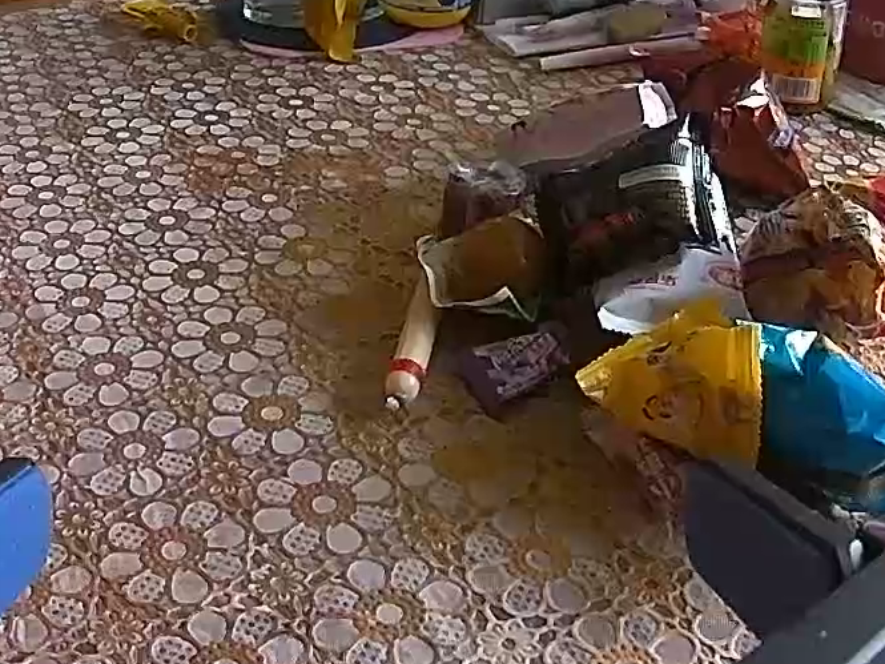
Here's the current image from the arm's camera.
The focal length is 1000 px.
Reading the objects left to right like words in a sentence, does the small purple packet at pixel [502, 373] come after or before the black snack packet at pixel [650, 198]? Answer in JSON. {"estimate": "before"}
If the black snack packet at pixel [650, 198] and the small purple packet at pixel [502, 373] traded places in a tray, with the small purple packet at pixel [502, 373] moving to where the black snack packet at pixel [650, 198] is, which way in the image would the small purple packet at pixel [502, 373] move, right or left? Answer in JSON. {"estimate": "right"}
